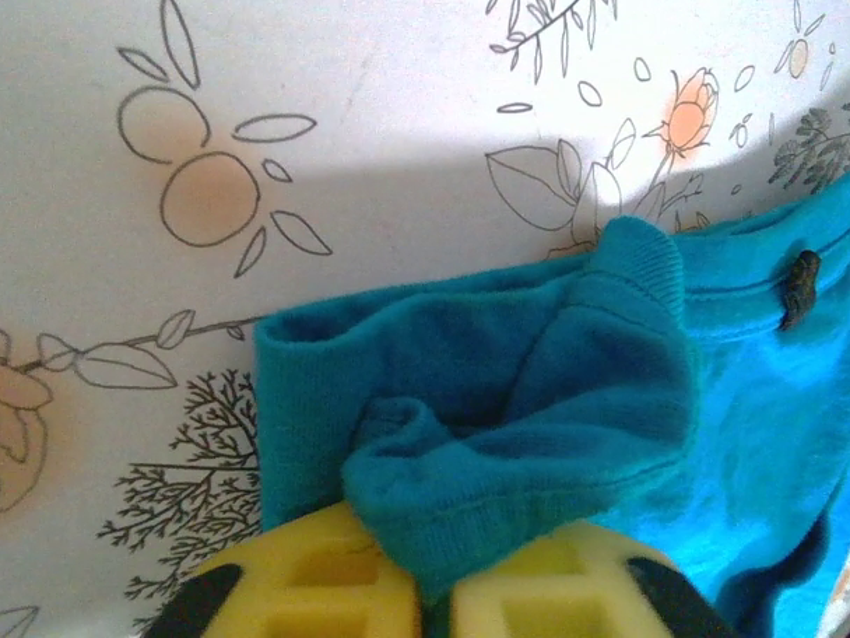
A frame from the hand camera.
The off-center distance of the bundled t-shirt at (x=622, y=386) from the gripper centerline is 1 inch right.
